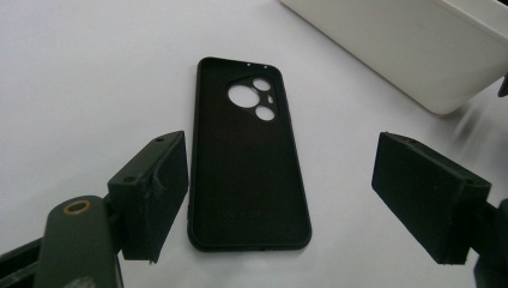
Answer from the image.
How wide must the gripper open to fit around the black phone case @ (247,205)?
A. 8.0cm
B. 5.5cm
A
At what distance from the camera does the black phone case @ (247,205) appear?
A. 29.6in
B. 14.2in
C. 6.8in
C
